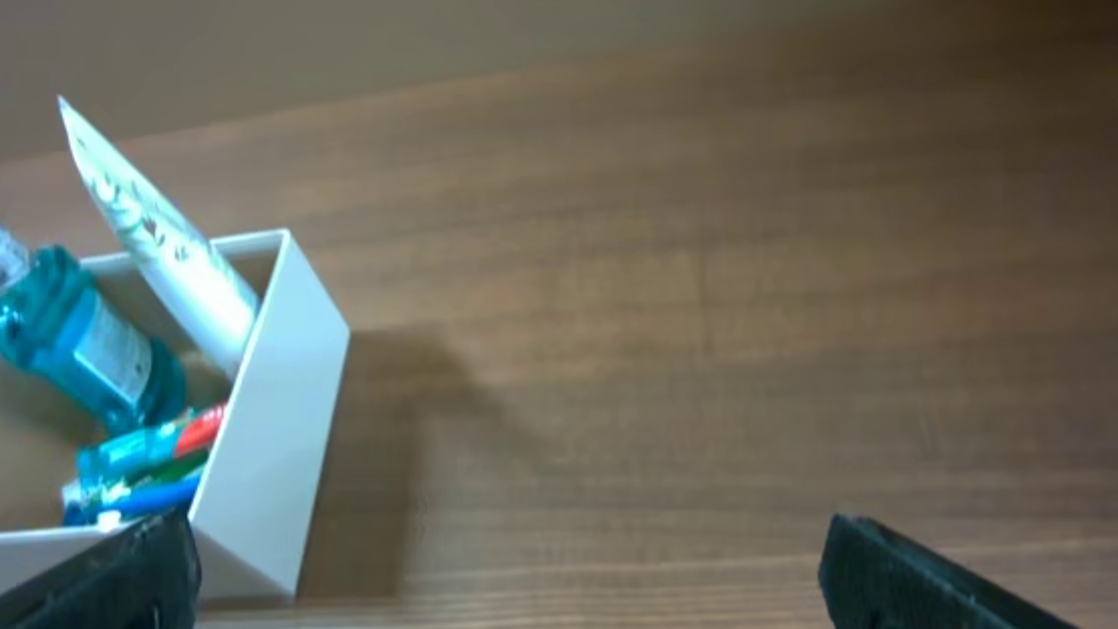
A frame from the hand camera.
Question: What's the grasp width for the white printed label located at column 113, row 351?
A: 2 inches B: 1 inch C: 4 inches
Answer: A

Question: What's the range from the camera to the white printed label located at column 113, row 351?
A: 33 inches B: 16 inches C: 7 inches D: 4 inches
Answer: B

